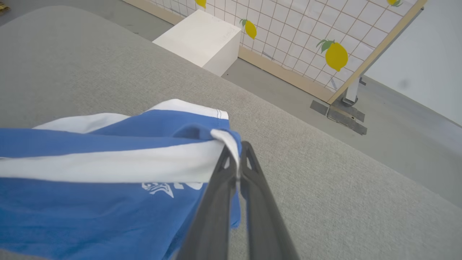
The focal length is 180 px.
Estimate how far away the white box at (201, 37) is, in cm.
72.3
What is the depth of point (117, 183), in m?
0.174
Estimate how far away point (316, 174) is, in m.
0.241
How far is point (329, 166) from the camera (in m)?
0.252
